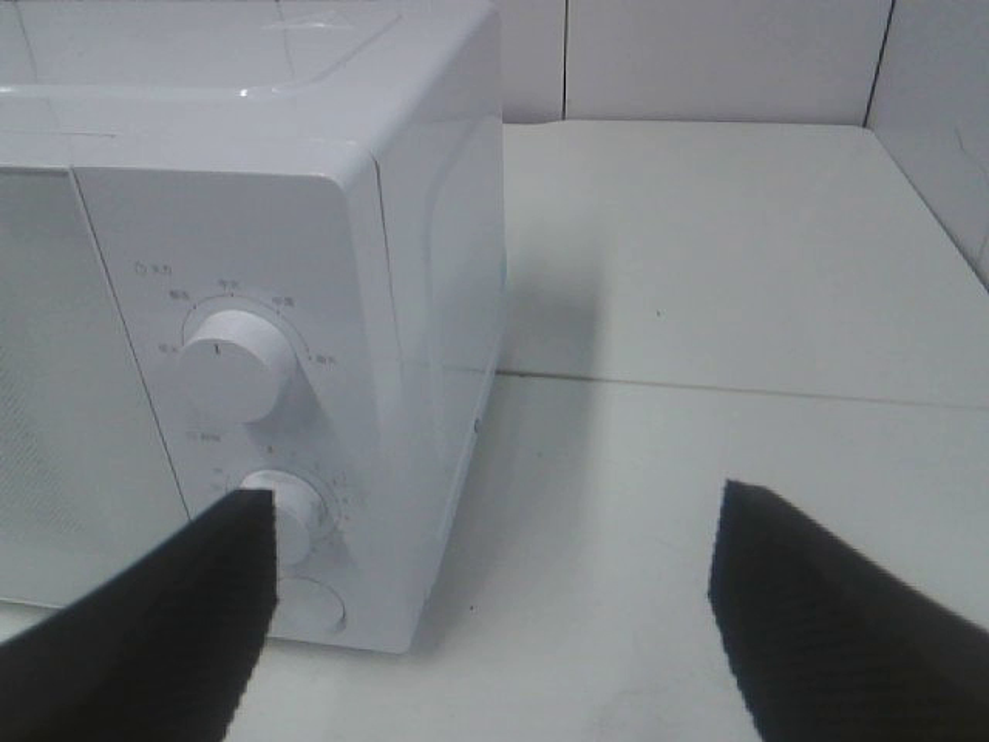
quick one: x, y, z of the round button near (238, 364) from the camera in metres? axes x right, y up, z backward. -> (-0.088, -0.008, -0.266)
